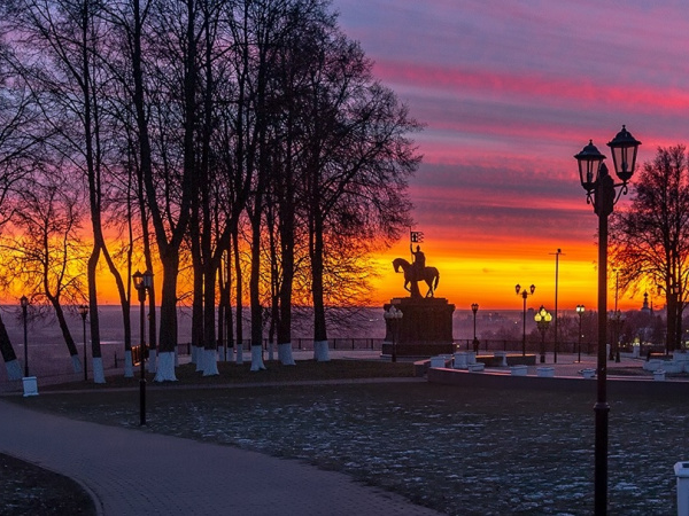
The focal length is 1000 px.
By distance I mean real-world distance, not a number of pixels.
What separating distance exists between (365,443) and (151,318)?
28107 millimetres

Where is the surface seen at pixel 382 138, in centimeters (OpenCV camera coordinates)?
(162, -506, 4204)

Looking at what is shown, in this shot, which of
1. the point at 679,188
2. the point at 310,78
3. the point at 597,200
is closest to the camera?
the point at 597,200

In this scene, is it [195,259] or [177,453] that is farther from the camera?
[195,259]

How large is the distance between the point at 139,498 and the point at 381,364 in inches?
1309

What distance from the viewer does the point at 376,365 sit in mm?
43942

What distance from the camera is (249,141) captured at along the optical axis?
122 feet

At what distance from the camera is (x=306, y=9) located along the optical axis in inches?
1477

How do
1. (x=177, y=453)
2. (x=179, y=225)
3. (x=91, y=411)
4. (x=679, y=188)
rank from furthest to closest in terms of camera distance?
(x=679, y=188) → (x=179, y=225) → (x=91, y=411) → (x=177, y=453)

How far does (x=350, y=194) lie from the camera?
42.0m

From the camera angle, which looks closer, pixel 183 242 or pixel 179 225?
pixel 179 225

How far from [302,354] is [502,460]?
44987mm

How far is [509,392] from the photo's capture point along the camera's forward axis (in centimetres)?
2941

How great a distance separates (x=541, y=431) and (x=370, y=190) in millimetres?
24064

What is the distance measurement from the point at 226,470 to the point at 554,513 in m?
5.39

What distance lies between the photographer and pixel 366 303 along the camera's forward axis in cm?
5263

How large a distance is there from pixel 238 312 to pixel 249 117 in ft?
46.5

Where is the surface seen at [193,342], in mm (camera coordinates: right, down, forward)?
(-6713, 3751, 44127)

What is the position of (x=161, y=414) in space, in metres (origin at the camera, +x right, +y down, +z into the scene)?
(-4.41, 3.78, 23.90)

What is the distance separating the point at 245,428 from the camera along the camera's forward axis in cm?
2070

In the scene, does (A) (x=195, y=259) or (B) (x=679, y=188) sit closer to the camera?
(A) (x=195, y=259)

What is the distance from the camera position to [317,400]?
89.2 feet

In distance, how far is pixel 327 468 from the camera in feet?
48.3
